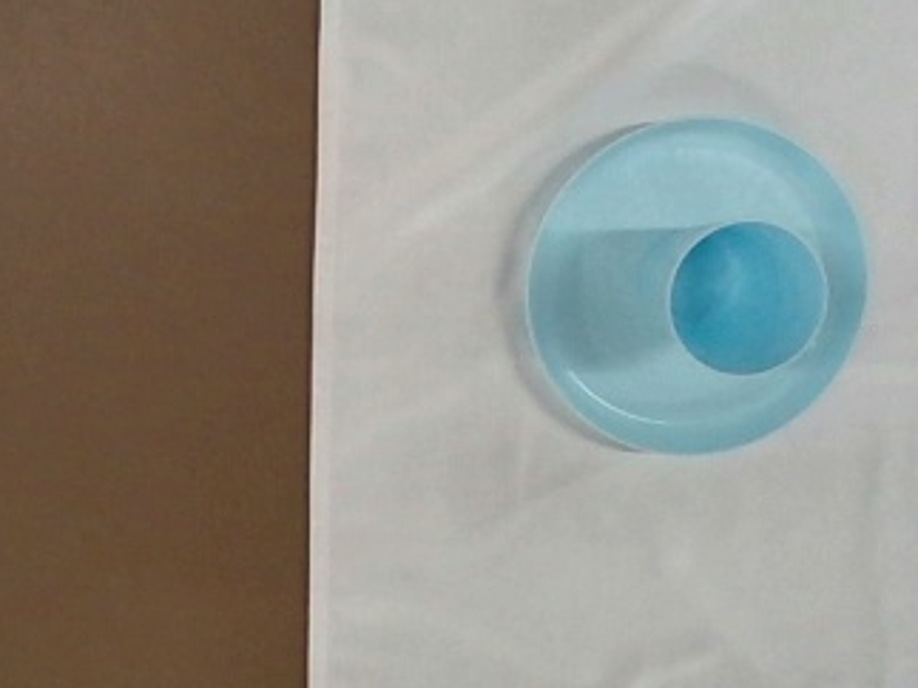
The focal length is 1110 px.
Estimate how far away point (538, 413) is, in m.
0.63
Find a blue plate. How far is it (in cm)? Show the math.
Pixel: (675, 174)
Edges: (527, 287), (865, 287)
Size in the image = 865 − 527 = 338 px
Physical size ≈ 18.7 cm
Depth = focal length × physical size / size in the image = 1110 × 18.7 / 338 = 61.4 cm
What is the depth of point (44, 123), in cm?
60.5
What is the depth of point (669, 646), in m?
0.65
